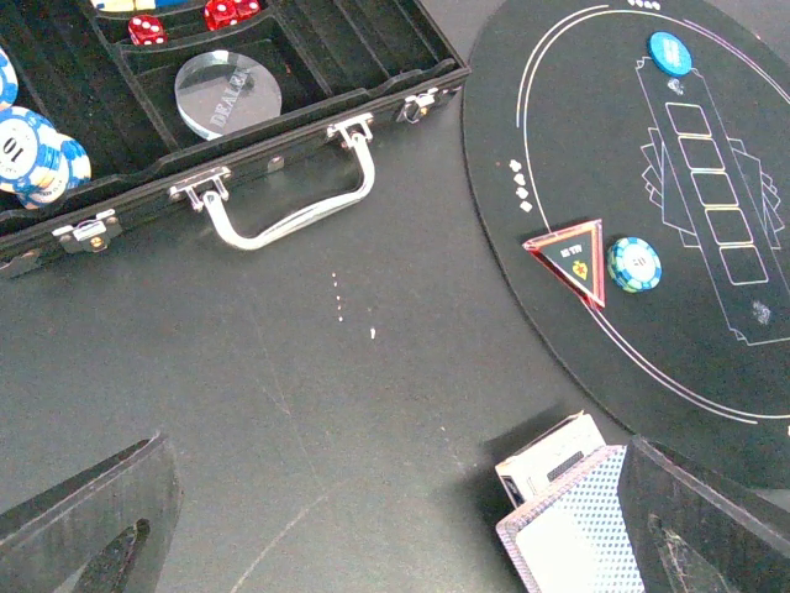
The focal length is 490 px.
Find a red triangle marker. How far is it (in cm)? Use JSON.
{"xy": [572, 252], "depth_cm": 33.9}
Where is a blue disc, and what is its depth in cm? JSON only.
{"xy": [670, 54], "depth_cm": 45.4}
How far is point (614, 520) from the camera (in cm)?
25.2
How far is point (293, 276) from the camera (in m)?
0.278
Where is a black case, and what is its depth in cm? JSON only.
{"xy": [358, 67], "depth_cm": 32.2}
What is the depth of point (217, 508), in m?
0.231
